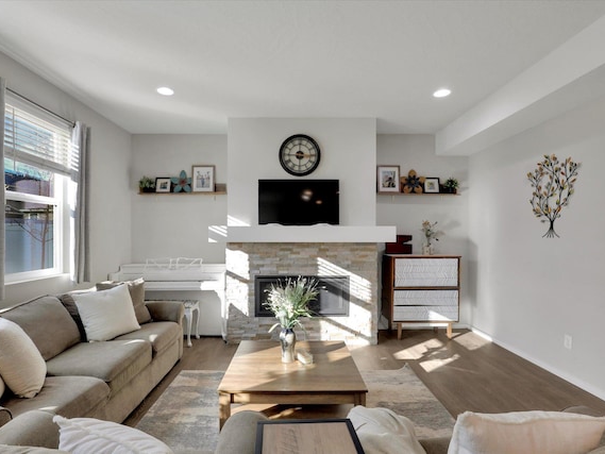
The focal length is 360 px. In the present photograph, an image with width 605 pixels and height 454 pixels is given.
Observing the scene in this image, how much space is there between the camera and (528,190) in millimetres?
3907

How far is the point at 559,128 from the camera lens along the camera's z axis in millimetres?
3460

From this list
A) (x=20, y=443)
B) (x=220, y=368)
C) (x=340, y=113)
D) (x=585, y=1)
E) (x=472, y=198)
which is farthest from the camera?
(x=472, y=198)

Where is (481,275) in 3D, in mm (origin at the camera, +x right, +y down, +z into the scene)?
(2341, 642, 4824)

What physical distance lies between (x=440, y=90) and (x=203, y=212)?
10.7 ft

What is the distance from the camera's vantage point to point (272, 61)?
9.47 ft

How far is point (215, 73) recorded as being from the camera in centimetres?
312

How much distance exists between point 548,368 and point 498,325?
0.87 metres

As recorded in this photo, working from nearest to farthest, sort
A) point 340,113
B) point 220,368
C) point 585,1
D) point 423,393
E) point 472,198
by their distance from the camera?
point 585,1
point 423,393
point 220,368
point 340,113
point 472,198

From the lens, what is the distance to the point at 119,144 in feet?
15.2

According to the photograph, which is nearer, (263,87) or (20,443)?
(20,443)

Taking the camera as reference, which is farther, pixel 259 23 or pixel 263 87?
pixel 263 87

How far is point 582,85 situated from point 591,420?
8.74 ft

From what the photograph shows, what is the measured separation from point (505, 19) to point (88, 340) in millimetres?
3742

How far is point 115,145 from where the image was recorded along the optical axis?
4526 mm

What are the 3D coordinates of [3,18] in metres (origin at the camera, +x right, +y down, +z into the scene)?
(-1.92, -1.34, 2.28)

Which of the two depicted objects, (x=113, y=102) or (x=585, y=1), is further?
(x=113, y=102)

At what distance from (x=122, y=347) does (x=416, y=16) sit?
3037 millimetres

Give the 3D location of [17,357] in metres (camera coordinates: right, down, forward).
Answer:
(-1.51, 0.69, 1.88)

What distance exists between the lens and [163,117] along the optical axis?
4.27 meters

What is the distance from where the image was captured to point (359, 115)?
4.26 metres

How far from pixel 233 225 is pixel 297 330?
4.77 ft

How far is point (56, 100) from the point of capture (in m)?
3.37
